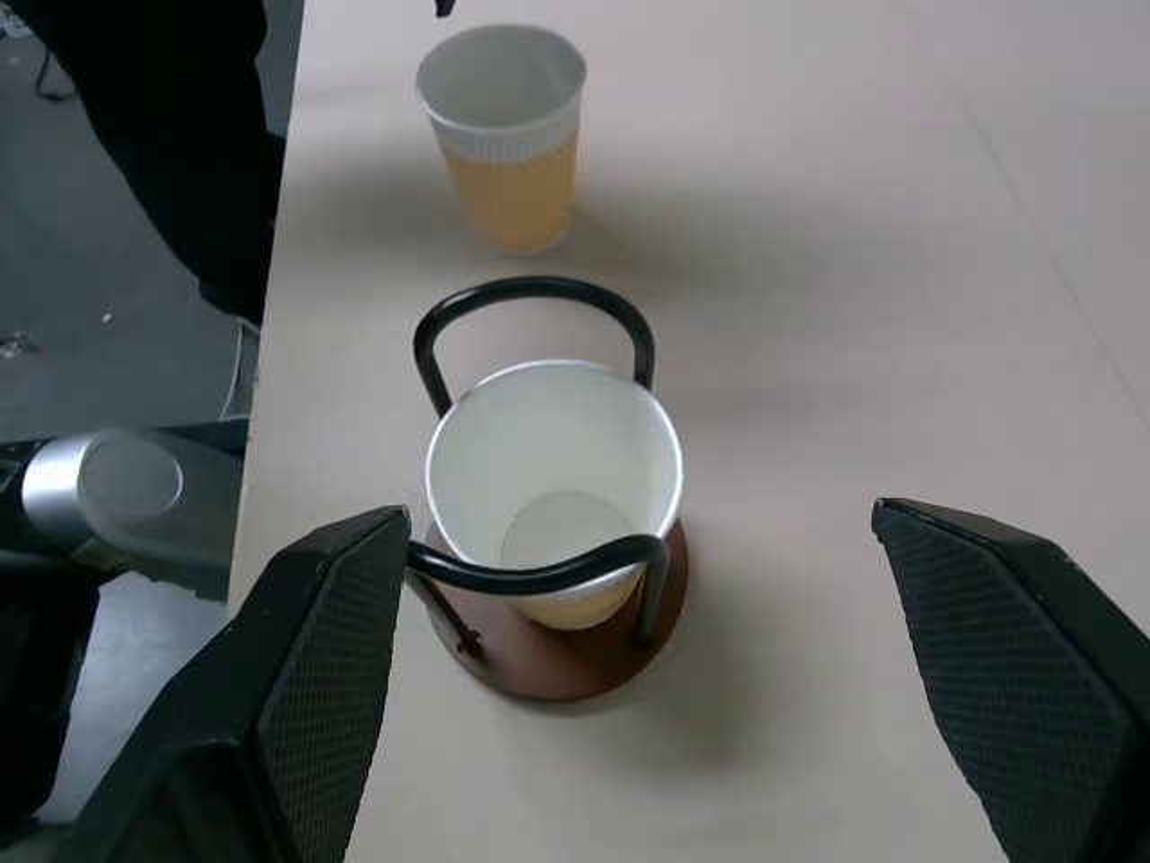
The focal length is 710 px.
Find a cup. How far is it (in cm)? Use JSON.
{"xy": [500, 88], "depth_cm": 33.4}
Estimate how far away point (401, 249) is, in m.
0.360
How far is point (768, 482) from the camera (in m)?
0.290
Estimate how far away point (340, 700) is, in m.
0.074
